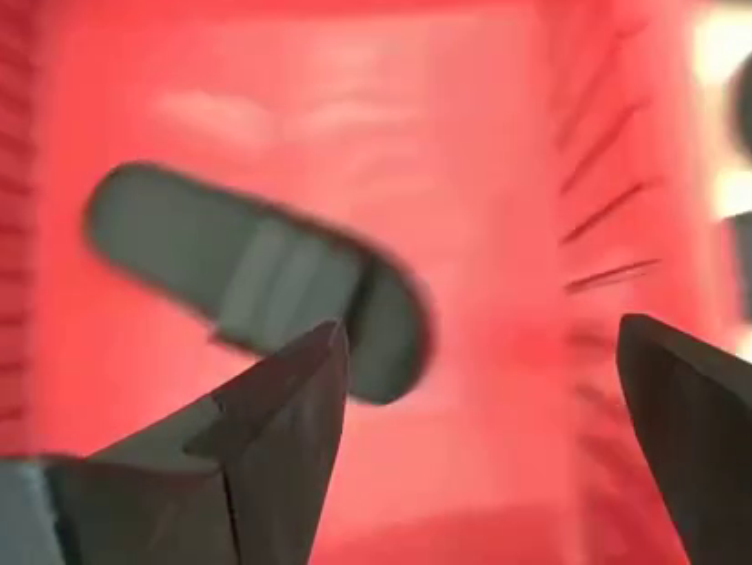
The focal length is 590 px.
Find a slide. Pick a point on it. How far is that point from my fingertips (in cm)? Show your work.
Where the fingertips would meet: pixel (489, 345), depth ≈ 11.0 cm
Slide: pixel (257, 281), depth ≈ 36.4 cm
Forward = object depth - fingertip depth = 36.4 - 11.0 = 25.4 cm
Right of the fingertips ≈ -11.9 cm
Down from the fingertips ≈ 0.5 cm
Total distance = √(forward² + right² + down²) = √(25.4² + (-11.9)² + 0.5²) = 28.1 cm
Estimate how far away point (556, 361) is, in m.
0.406
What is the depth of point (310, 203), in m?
0.435
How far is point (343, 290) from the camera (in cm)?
37.5
